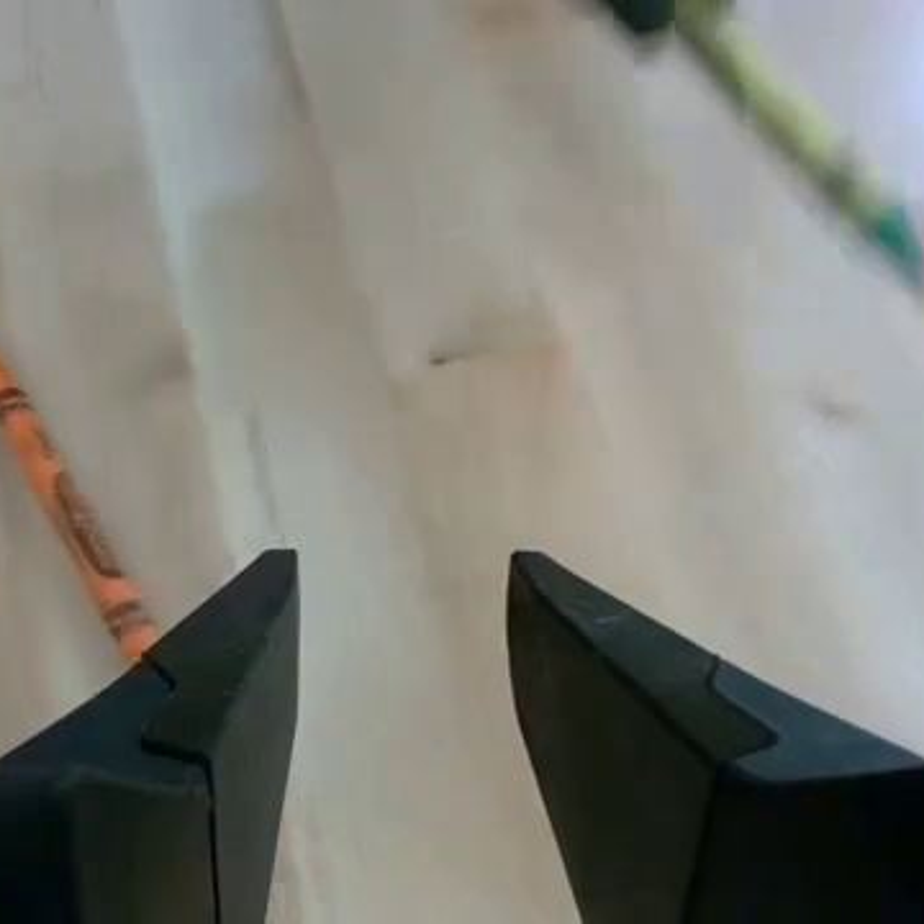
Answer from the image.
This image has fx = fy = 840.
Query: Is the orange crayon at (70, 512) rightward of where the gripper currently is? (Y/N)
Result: N
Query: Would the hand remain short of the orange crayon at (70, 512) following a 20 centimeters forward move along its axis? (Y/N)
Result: N
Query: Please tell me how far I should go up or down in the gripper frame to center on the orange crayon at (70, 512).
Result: down 2.3 centimeters
